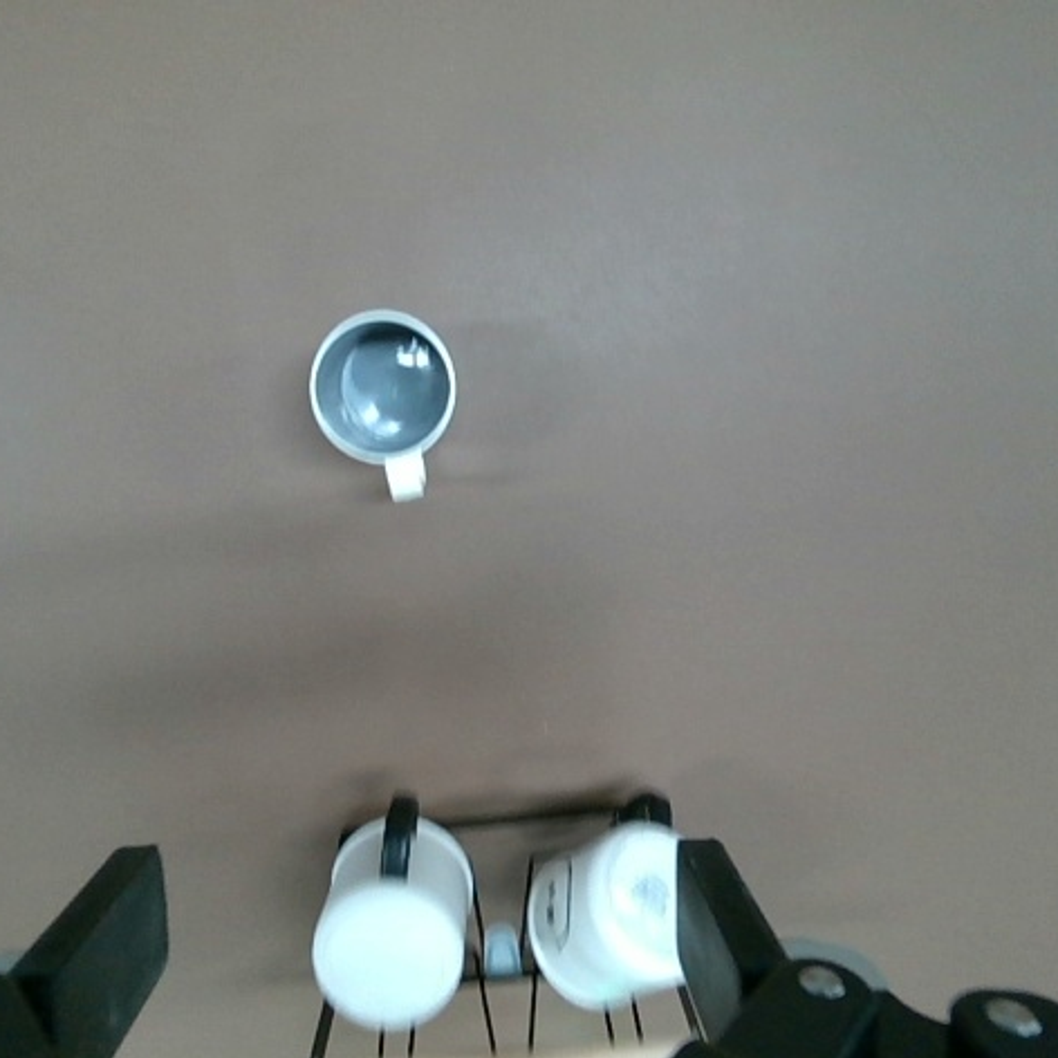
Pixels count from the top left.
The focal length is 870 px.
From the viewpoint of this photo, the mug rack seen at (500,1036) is 0.620 metres away.
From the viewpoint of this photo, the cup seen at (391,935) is 0.483 metres away.
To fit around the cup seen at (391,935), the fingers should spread 0.081 metres.
